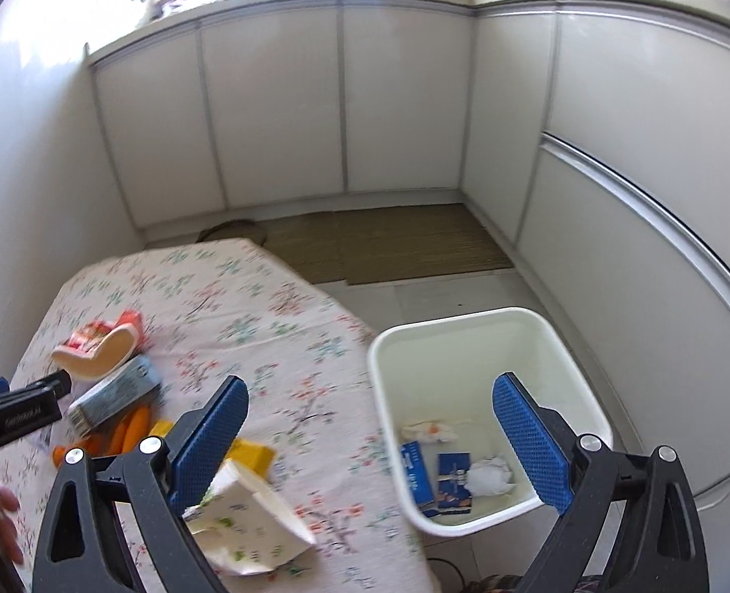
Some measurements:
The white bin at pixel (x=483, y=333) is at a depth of 36 centimeters.
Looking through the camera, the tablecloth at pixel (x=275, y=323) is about 36 centimeters away.
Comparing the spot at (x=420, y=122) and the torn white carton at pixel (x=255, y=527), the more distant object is the spot at (x=420, y=122).
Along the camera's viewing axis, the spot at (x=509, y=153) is 69 centimeters out.
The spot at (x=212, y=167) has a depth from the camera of 85 centimeters.
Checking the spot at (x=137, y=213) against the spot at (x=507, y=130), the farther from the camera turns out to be the spot at (x=137, y=213).
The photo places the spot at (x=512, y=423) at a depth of 9 centimeters.
